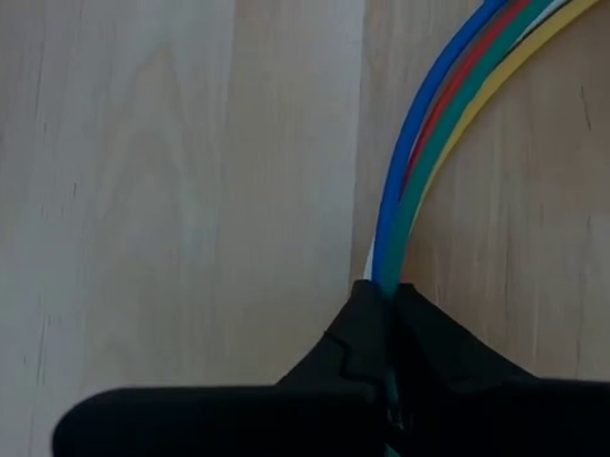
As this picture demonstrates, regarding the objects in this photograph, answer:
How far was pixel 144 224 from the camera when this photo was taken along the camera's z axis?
0.141 m

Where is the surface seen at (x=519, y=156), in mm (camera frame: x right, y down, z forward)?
(64, -21, 117)

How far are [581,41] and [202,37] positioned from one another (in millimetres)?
120

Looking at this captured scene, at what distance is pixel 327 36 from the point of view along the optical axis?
0.437 feet

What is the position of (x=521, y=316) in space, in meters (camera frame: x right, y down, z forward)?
(0.062, 0.025, 0.113)

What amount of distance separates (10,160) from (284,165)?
0.326 ft

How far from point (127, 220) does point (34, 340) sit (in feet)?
0.168

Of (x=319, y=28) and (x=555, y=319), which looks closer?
(x=555, y=319)

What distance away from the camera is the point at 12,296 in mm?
148

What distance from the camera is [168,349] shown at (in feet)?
0.442

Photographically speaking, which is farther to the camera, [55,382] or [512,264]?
[55,382]

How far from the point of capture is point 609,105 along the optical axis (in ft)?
0.371

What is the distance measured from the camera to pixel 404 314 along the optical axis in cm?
8.1

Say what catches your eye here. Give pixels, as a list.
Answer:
- cables (422, 151)

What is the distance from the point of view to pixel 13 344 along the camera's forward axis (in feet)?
0.480

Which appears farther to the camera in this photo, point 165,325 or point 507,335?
point 165,325

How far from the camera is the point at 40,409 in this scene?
0.464 ft

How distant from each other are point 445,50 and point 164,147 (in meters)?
0.095
